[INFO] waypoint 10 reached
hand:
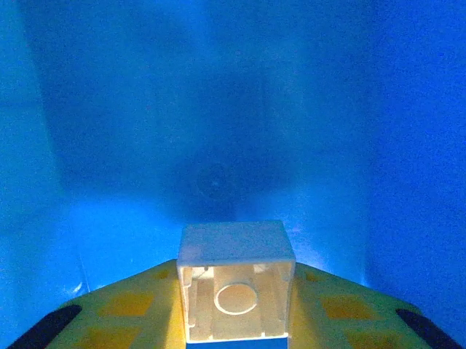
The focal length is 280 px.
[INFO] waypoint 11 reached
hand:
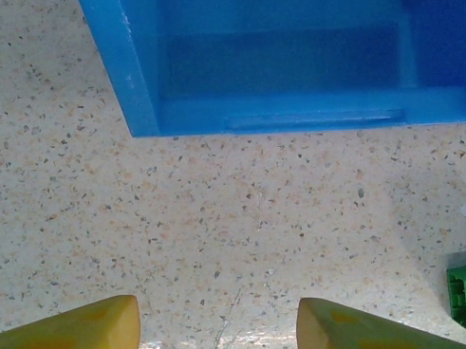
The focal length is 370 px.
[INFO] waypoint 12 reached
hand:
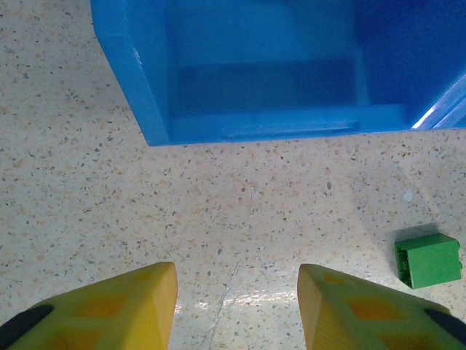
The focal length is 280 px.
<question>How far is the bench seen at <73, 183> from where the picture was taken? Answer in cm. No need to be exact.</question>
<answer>~20 cm</answer>
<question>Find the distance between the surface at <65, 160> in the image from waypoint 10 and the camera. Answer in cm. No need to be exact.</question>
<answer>~11 cm</answer>
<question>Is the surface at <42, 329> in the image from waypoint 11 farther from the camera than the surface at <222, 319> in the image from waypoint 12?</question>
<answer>no</answer>
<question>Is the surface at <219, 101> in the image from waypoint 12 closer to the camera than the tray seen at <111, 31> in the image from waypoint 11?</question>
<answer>no</answer>
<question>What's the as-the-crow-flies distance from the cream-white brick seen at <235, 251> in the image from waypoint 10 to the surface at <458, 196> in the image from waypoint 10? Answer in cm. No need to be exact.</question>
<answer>~6 cm</answer>
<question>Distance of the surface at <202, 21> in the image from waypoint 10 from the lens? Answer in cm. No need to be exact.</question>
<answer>~10 cm</answer>
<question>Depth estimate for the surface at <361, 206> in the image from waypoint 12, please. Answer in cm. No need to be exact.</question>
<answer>~21 cm</answer>
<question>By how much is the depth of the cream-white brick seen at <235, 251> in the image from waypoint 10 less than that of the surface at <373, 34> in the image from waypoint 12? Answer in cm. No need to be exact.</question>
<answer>11 cm</answer>
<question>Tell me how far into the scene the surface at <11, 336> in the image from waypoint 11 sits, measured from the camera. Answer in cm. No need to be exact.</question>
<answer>~7 cm</answer>
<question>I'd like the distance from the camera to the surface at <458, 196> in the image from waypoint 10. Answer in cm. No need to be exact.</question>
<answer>~7 cm</answer>
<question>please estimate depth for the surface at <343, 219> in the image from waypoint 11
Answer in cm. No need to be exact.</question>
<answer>~22 cm</answer>
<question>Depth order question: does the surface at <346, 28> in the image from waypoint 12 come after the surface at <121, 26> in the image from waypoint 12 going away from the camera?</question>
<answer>yes</answer>
